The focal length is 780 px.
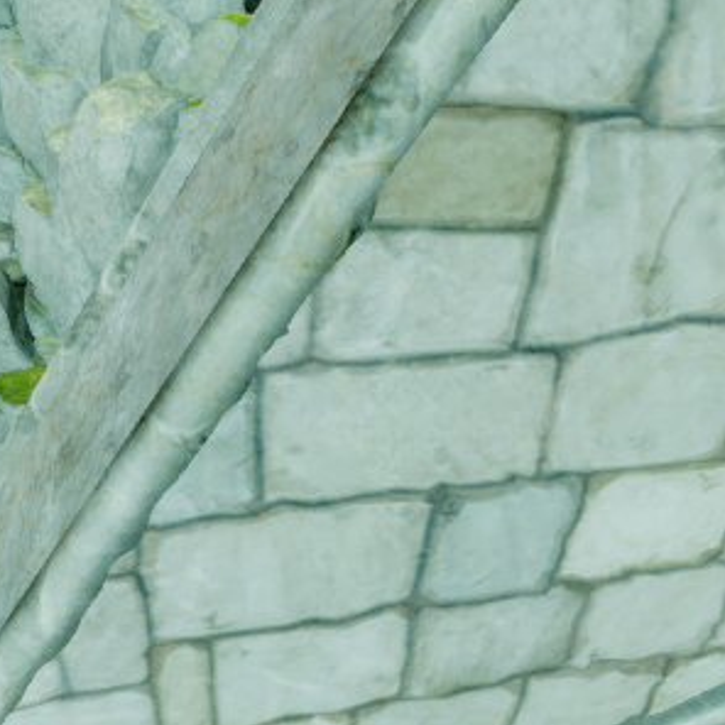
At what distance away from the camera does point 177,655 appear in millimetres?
1386

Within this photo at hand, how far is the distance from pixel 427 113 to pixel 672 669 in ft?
5.06

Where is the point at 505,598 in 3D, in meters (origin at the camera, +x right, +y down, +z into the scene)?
(0.29, 0.49, 1.54)

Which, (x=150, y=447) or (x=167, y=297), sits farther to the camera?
(x=167, y=297)

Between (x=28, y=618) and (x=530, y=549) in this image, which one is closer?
(x=28, y=618)

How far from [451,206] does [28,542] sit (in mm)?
1064

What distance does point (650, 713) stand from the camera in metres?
1.95

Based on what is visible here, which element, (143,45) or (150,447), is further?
(143,45)

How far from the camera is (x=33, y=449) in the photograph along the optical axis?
182cm

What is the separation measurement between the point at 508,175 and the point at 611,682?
1.32m

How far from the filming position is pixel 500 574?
1.49m

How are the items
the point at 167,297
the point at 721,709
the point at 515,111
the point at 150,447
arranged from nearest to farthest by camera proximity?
the point at 515,111
the point at 150,447
the point at 167,297
the point at 721,709

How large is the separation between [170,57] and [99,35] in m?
2.24

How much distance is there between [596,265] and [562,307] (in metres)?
0.08

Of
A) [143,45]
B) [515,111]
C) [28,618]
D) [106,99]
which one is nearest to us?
[515,111]

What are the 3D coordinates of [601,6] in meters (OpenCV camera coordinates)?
(0.29, -0.42, 1.02)

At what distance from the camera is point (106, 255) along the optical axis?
16608mm

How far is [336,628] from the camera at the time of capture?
4.74 ft

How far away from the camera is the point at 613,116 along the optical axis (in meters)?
1.10

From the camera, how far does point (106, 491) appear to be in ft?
3.89

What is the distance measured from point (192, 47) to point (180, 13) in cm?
70

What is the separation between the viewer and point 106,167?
15.7m

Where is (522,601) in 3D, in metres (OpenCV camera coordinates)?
(0.33, 0.50, 1.56)
